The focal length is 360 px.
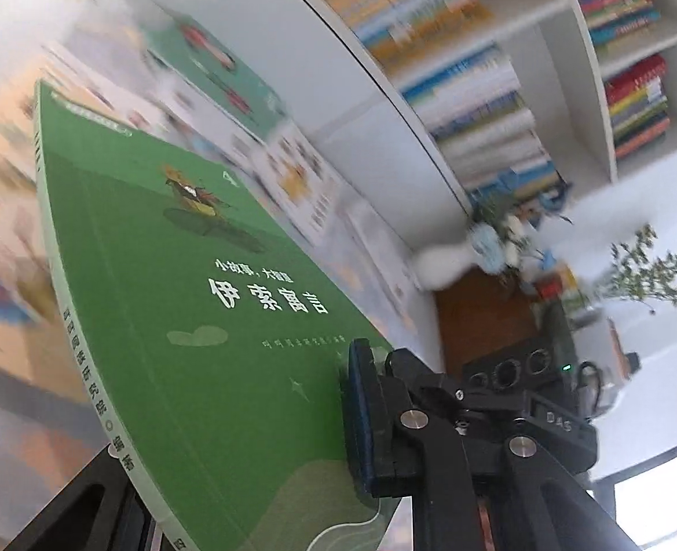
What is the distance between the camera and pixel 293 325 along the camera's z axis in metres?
0.13

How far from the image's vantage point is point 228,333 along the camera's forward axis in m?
0.10

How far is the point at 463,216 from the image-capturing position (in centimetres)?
77.6

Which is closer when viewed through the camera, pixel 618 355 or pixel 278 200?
pixel 278 200

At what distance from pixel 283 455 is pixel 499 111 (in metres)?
0.74

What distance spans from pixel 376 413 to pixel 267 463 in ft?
0.11

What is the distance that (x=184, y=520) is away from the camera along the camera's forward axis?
5.0cm

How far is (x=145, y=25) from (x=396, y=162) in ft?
1.67

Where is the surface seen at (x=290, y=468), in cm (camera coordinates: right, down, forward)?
(-1.2, 5.0, 8.1)

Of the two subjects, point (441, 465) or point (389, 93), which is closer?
point (441, 465)

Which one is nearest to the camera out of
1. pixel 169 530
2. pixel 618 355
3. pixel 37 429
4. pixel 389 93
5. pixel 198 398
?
pixel 169 530

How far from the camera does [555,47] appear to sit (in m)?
0.54

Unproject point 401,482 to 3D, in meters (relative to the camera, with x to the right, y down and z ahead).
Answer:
(0.015, 0.049, 0.073)

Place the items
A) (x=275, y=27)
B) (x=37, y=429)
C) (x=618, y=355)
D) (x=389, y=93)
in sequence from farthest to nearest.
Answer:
(x=618, y=355) > (x=389, y=93) > (x=275, y=27) > (x=37, y=429)

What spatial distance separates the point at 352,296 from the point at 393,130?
12.36 inches

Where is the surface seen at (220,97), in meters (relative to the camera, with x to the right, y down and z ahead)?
(-0.155, -0.236, 0.412)

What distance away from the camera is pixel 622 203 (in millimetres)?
701

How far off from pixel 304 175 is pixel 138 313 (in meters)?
0.49

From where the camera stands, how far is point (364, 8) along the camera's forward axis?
0.45m

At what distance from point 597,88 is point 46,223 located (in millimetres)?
790

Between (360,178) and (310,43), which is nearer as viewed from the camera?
(310,43)

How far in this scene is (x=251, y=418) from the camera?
3.31 inches

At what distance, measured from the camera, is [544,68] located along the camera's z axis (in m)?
0.63
